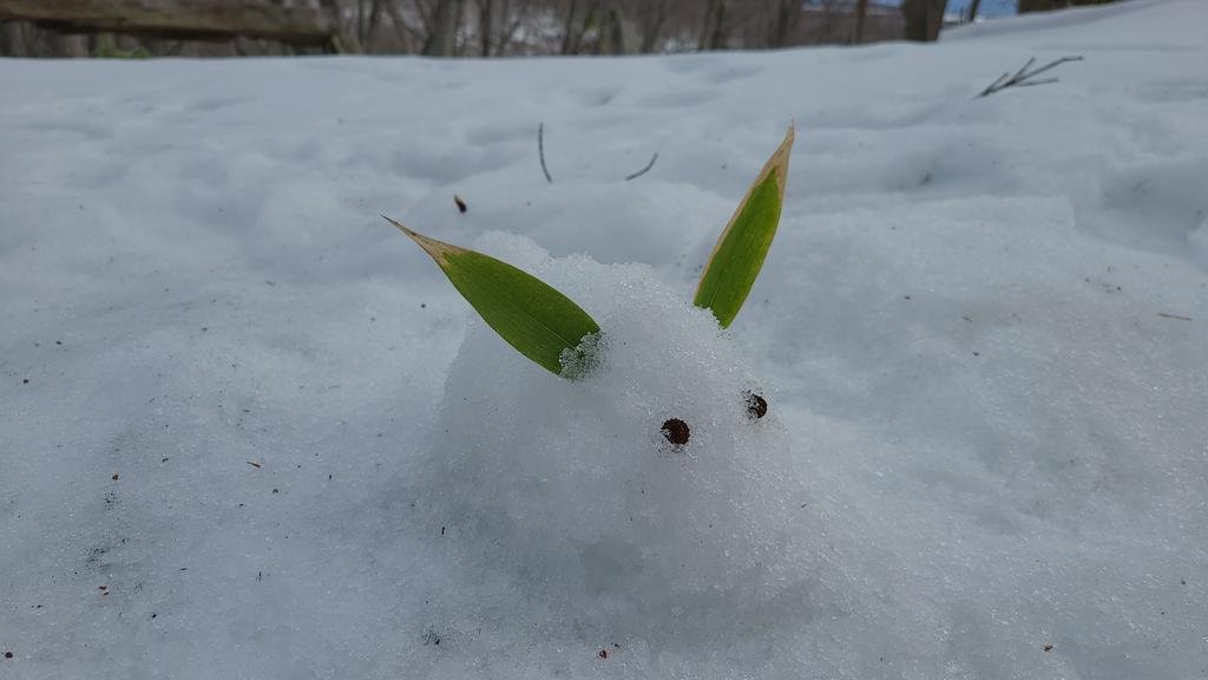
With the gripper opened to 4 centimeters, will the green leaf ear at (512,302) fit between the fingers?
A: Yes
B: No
A: Yes
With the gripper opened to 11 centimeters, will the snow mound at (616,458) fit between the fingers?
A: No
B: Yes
A: No
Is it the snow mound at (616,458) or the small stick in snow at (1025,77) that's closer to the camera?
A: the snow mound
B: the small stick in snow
A: the snow mound
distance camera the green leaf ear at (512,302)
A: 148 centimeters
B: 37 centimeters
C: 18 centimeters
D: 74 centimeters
B: 37 centimeters
